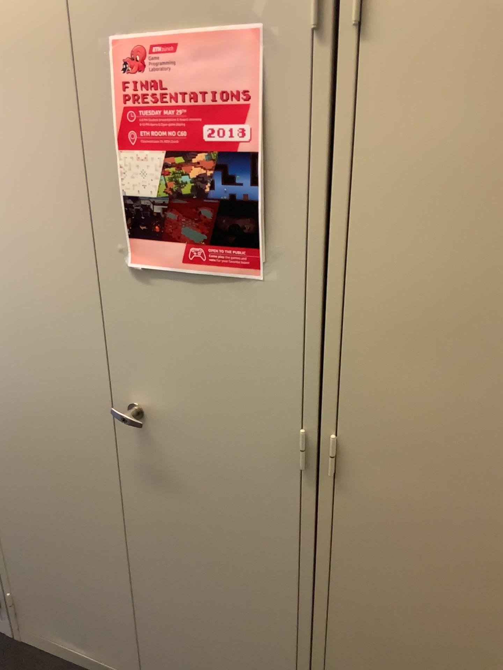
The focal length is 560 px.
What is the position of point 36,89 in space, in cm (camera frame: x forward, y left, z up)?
(111, 43, 48)

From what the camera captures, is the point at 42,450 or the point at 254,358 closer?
the point at 254,358

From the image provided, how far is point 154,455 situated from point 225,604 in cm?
42

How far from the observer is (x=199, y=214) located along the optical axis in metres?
1.04

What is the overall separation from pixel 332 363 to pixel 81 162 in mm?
643

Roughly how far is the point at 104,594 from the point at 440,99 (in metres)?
1.49

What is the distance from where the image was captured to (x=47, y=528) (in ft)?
5.16

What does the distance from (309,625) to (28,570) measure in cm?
90

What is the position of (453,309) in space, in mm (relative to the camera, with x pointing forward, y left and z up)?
(917, -335, 31)

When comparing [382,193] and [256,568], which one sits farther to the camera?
[256,568]

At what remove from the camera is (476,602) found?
1076 mm

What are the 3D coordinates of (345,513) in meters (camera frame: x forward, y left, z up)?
(1.13, -0.19, -0.38)

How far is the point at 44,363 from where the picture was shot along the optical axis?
1.36 metres

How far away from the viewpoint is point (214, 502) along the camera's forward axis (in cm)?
128

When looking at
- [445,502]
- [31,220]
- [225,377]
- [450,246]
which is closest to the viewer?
[450,246]

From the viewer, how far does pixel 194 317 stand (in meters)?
1.13

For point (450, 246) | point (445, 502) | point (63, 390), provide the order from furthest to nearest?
point (63, 390) > point (445, 502) > point (450, 246)

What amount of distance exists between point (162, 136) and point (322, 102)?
0.30 meters

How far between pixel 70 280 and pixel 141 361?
241 millimetres

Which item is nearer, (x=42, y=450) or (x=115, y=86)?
(x=115, y=86)

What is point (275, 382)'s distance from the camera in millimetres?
1104

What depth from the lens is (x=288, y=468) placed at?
116cm

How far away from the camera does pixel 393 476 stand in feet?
3.49
